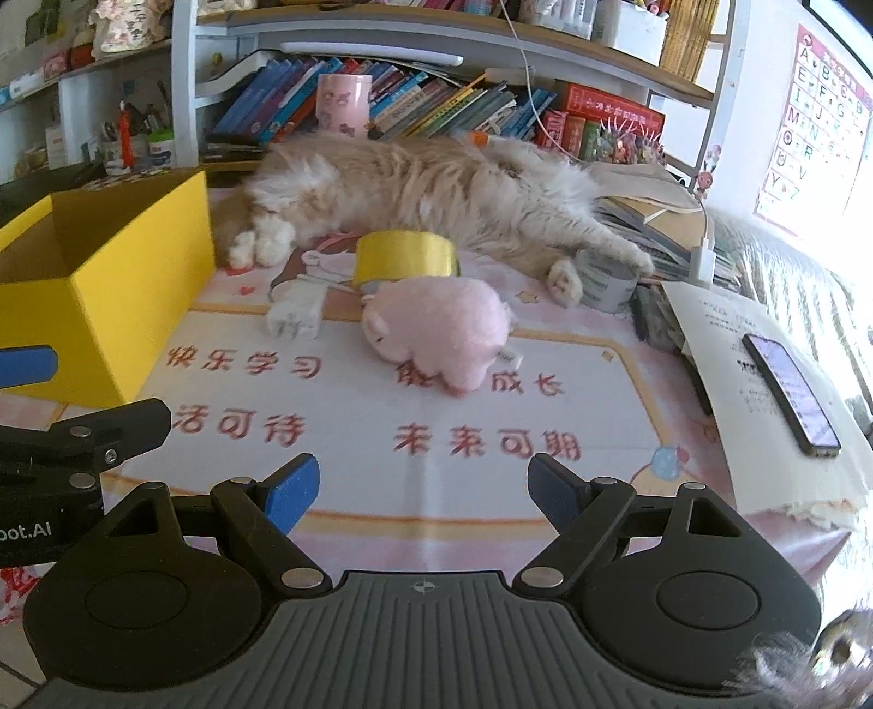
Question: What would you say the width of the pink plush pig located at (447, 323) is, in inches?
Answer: Around 3.9 in, I'd say.

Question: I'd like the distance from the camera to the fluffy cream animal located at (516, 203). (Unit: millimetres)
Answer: Depth: 461 mm.

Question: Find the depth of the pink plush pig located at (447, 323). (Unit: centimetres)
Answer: It's about 27.1 cm away.

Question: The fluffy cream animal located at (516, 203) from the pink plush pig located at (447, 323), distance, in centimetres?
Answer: About 27.3 cm apart.

